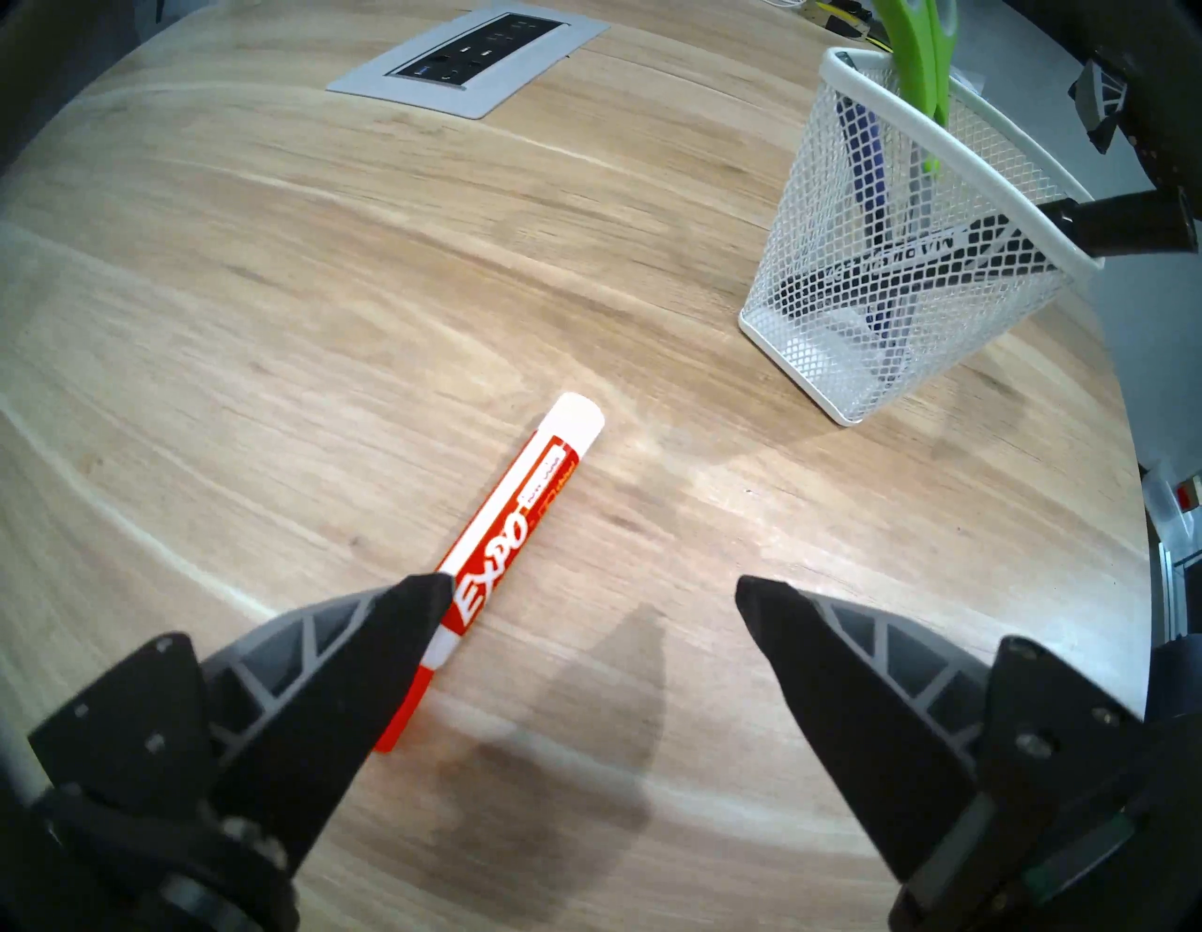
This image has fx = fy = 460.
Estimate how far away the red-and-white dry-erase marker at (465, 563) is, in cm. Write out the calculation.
True span ≈ 1.6 cm
Edges: (448, 552), (496, 584)
Apparent span = √((496 − 448)² + (584 − 552)²) = 58 px
Depth = focal length × true span ÷ apparent span = 460 × 1.6 ÷ 58 = 12.7 cm
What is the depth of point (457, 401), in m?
0.163
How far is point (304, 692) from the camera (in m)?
0.063
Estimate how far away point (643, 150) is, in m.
0.256
